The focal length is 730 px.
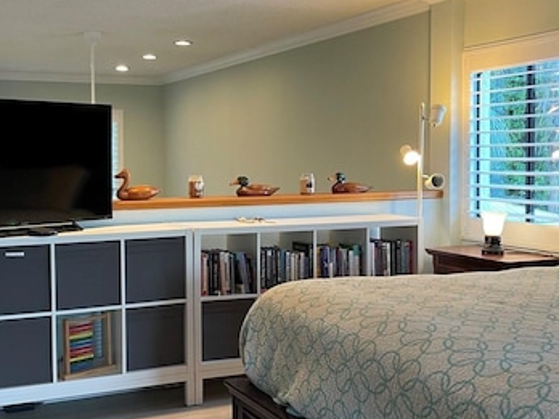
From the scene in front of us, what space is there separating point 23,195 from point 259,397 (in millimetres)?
1716

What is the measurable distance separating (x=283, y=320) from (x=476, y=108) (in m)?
2.74

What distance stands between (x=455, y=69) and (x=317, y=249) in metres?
1.57

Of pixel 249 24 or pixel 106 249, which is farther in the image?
pixel 249 24

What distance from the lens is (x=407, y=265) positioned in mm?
4515

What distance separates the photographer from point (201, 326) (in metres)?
3.98

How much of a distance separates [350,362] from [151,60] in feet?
20.0

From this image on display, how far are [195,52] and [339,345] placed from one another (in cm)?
543

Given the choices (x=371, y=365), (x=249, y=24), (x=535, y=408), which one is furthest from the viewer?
(x=249, y=24)

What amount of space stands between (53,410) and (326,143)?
3207 mm

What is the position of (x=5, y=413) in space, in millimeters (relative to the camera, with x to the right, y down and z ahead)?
(-1471, 1097, 3810)

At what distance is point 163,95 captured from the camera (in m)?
9.50

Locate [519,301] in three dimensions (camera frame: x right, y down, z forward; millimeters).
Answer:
(775, 296, 2464)

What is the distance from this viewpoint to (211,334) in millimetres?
4042

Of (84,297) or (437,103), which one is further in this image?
(437,103)

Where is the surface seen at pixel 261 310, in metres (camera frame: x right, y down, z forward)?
(-0.07, 0.38, 2.77)

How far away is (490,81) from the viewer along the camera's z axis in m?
4.72

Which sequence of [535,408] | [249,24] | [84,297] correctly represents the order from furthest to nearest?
[249,24], [84,297], [535,408]

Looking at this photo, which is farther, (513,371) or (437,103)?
(437,103)

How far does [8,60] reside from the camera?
7485mm

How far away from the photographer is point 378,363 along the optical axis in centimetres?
206

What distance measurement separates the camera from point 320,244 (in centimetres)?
446

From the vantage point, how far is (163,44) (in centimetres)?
663
